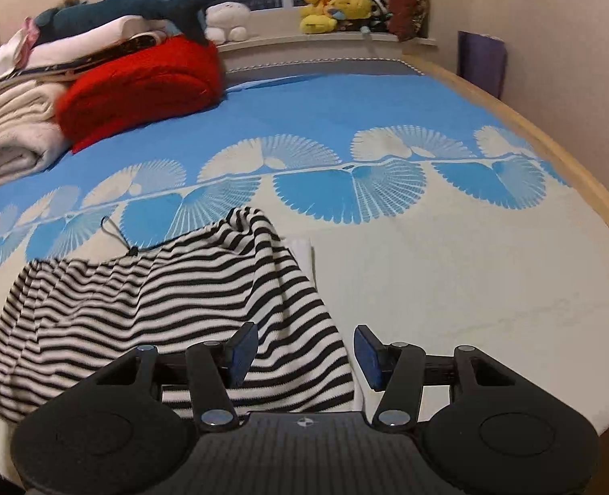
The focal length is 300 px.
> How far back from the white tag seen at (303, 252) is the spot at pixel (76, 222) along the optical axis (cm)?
approximately 13.8cm
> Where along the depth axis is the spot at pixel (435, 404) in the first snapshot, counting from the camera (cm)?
approximately 22.2cm
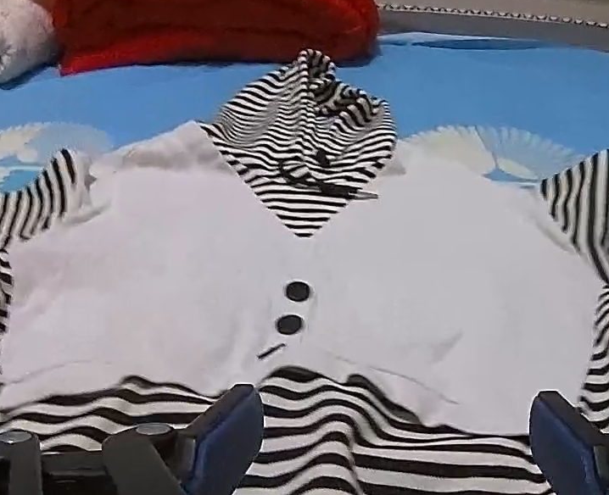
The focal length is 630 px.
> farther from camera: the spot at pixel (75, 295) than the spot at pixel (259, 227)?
no
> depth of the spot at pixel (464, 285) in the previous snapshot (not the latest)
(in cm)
approximately 32.4cm
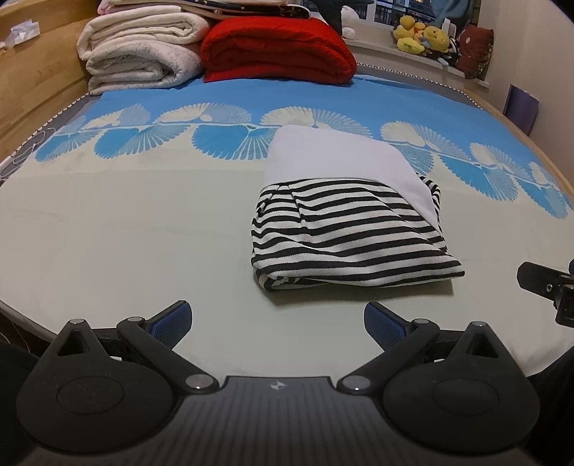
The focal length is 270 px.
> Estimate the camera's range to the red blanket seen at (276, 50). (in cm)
approximately 77.3cm
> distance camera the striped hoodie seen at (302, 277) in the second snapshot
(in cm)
approximately 50.8cm
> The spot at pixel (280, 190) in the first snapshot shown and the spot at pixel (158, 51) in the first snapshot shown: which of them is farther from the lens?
the spot at pixel (158, 51) in the first snapshot shown
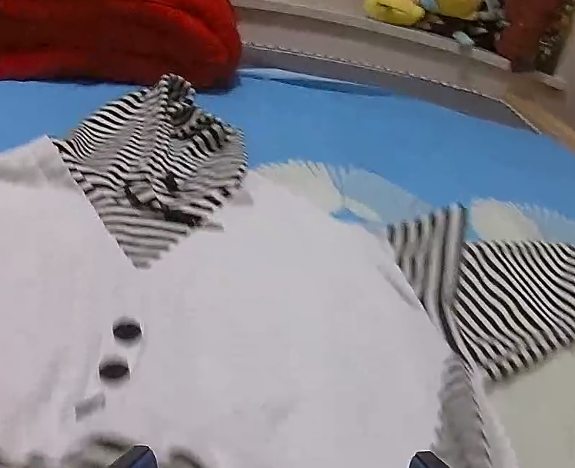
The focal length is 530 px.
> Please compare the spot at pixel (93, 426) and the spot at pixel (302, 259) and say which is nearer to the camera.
the spot at pixel (93, 426)
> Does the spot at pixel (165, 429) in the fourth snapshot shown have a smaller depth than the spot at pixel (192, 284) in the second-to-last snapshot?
yes
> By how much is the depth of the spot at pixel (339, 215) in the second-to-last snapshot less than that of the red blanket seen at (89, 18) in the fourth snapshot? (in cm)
53.7cm
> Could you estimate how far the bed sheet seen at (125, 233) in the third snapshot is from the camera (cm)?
approximately 36.3cm
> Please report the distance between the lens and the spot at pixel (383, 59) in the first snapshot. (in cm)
approximately 117.2cm
